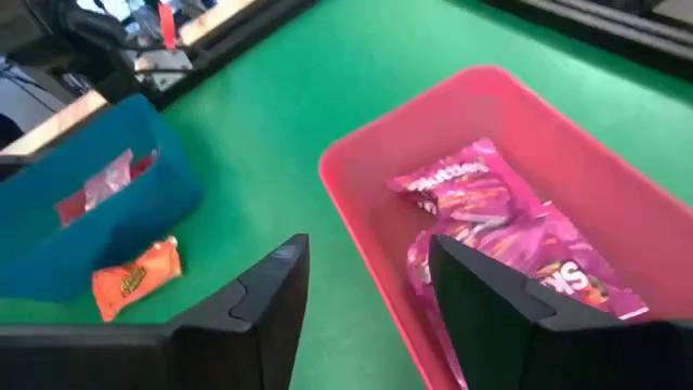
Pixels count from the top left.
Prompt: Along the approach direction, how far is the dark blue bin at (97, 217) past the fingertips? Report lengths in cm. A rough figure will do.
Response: 16 cm

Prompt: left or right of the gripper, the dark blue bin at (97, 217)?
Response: left

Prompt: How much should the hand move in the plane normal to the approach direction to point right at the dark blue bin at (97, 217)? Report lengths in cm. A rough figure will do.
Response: 21 cm to the left, 6 cm down

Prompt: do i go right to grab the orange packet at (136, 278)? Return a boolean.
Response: false

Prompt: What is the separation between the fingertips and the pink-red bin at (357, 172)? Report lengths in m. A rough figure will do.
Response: 0.13 m

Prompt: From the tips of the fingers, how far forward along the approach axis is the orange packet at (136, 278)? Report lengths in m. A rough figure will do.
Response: 0.14 m

